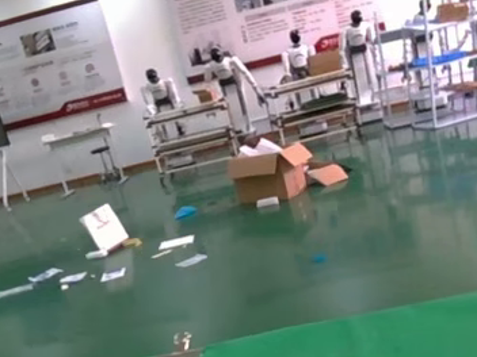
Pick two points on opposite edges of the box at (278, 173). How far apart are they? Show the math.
Physical span ≈ 60.7 cm
Edges: (235, 184), (304, 168)
Apparent span = √((304 − 235)² + (184 − 168)²) = 71 px
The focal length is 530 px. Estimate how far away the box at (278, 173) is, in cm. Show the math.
Distance from the camera = focal length × physical span ÷ apparent span = 530 × 60.7 ÷ 71 = 453.1 cm
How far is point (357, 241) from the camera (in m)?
3.440
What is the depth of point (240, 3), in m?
6.990
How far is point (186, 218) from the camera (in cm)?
486.2
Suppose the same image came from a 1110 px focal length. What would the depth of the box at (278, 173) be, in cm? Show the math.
Distance from the camera = focal length × physical span ÷ apparent span = 1110 × 60.7 ÷ 71 = 949.0 cm
